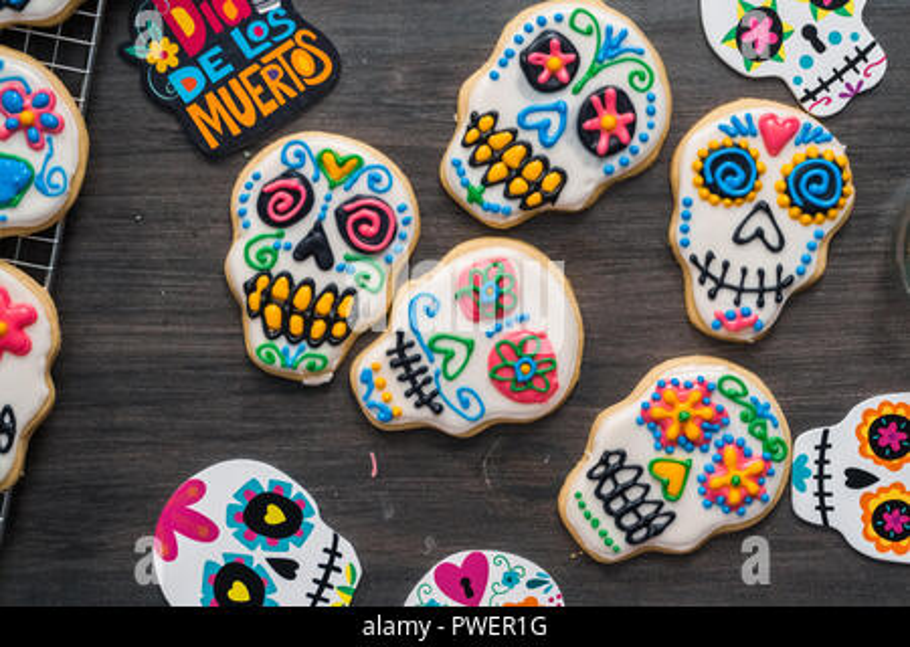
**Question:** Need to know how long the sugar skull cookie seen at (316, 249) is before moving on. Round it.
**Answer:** 4 inches

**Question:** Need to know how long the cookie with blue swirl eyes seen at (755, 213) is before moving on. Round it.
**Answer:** 4 inches

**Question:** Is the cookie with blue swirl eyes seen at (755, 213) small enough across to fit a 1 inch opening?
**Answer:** no

